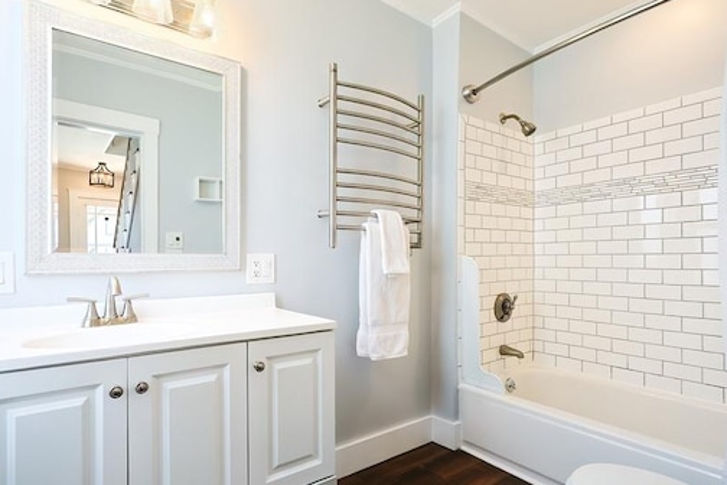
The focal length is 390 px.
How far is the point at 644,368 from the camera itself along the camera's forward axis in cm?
217

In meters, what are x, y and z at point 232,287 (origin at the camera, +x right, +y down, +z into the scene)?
(-0.54, 0.19, 1.53)

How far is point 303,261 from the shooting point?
175 centimetres

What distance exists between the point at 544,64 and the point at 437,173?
3.72 feet

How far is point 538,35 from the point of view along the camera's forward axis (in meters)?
2.56

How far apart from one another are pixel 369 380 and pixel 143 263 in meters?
1.22

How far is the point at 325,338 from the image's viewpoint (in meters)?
1.27

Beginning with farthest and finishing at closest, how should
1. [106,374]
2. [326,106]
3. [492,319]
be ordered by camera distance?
[492,319]
[326,106]
[106,374]

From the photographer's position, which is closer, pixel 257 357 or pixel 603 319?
pixel 257 357

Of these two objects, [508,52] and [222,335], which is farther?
[508,52]

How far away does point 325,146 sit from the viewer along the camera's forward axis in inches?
72.3

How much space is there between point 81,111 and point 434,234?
1.75 meters

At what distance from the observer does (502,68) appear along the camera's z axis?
2.52m

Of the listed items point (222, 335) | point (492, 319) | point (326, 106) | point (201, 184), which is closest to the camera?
point (222, 335)

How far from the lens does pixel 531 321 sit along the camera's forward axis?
260 cm

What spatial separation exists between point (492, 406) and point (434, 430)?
0.42 metres

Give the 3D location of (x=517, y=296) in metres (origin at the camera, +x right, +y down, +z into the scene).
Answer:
(0.95, 0.35, 2.49)

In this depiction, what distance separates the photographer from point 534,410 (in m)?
1.84

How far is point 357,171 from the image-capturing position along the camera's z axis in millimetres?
1892

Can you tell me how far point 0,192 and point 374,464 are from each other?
6.34 feet

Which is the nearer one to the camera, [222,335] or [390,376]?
[222,335]

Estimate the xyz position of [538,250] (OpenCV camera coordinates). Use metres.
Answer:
(1.14, 0.06, 2.65)

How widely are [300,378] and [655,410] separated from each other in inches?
76.9
